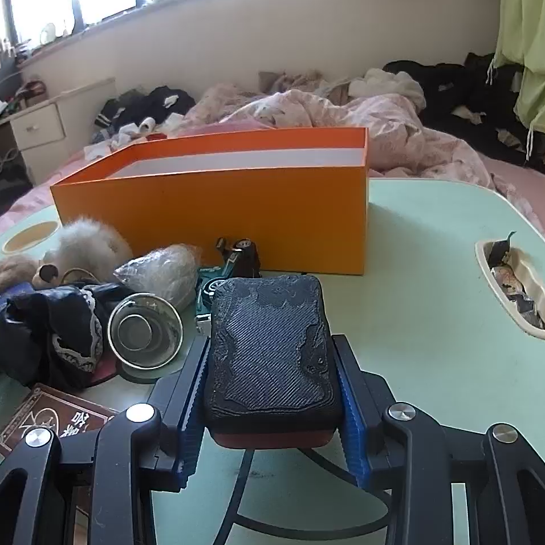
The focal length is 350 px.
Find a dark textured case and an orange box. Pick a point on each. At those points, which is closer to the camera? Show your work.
Dark textured case: at (273, 381), depth ≈ 9.1 cm
Orange box: at (289, 190), depth ≈ 19.2 cm
Compare the depths: 9.1 < 19.2
Answer: dark textured case
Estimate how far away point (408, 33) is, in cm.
106.1
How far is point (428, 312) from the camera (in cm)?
17.3
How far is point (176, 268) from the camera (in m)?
0.187
